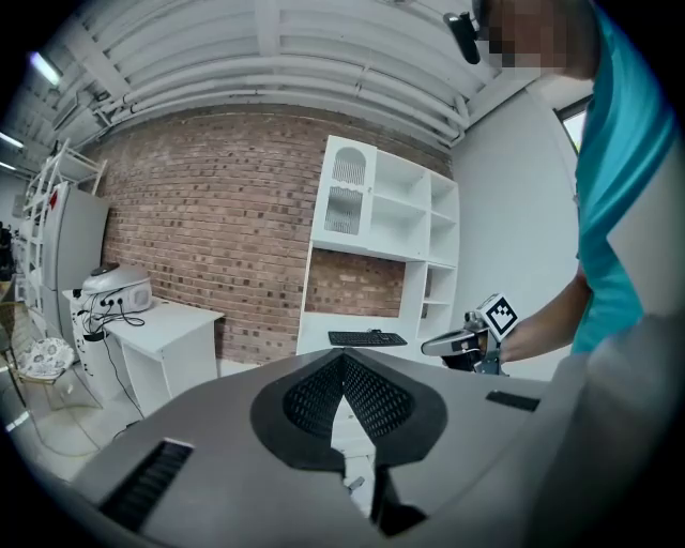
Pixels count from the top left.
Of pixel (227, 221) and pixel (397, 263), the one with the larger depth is pixel (397, 263).
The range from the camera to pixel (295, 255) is 41.4 inches.
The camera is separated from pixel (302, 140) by 40.6 inches.
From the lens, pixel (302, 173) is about 41.0 inches away.
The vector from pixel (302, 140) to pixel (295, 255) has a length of 35.8 inches.
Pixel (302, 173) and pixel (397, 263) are 38.5 inches apart.
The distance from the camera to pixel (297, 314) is 41.9 inches.
